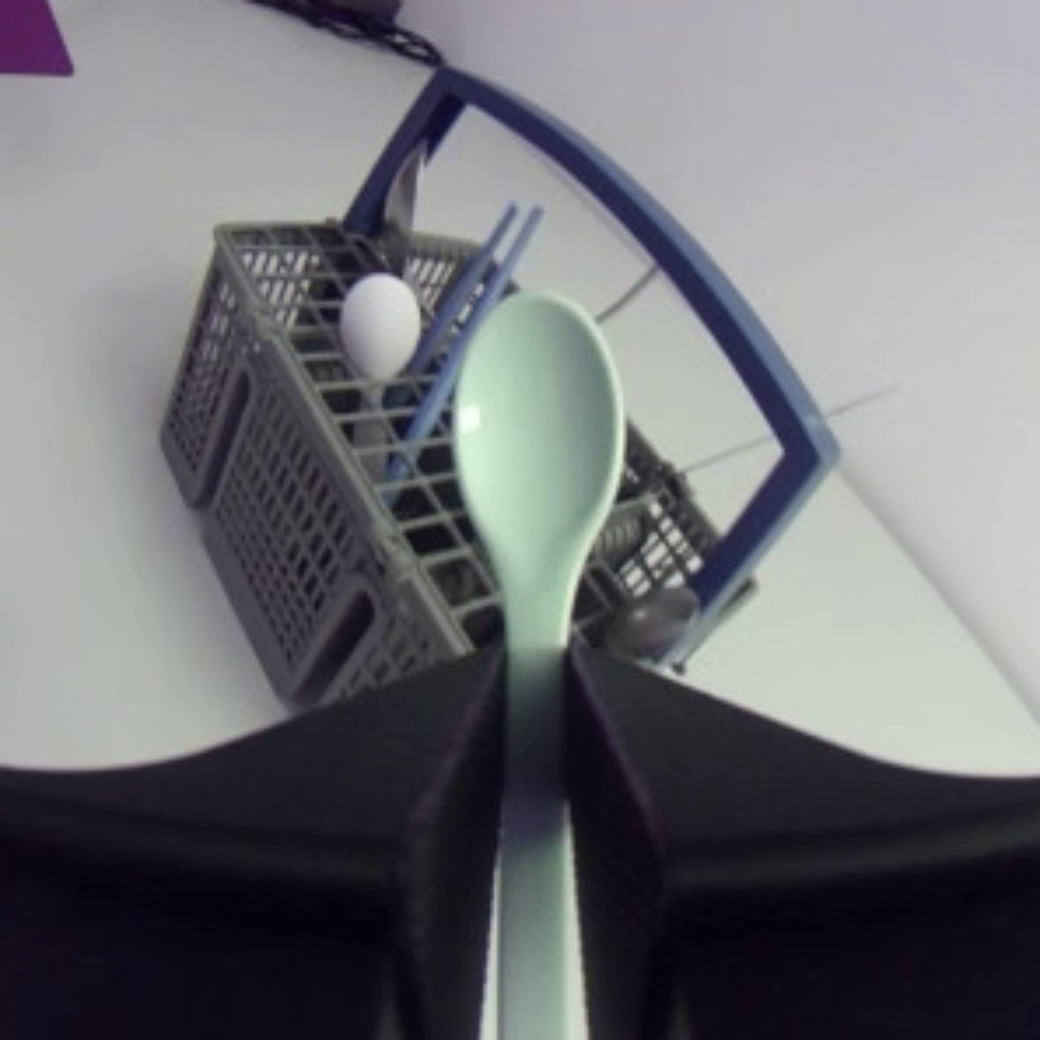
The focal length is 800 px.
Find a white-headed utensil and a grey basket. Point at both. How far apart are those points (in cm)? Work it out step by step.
White-headed utensil: at (376, 320), depth ~ 25.4 cm
Grey basket: at (316, 495), depth ~ 26.2 cm
Offset in the image plane ~ 6.2 cm
Depth offset = 26.2 - 25.4 = 0.8 cm
Straight-line distance = sqrt(offset in the image plane**2 + depth offset**2) = sqrt(6.2**2 + 0.8**2) = 6.3 cm
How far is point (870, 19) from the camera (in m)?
0.661
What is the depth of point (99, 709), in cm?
25.0
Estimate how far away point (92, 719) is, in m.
0.246
